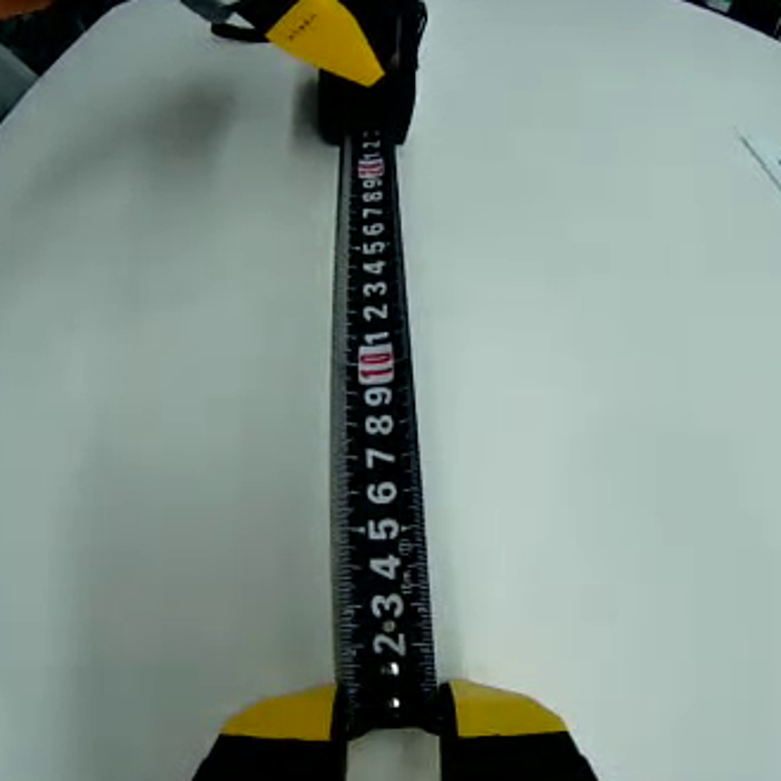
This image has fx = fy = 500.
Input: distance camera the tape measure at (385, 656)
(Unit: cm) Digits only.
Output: 11.2
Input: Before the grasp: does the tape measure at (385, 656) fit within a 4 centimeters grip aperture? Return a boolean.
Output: true
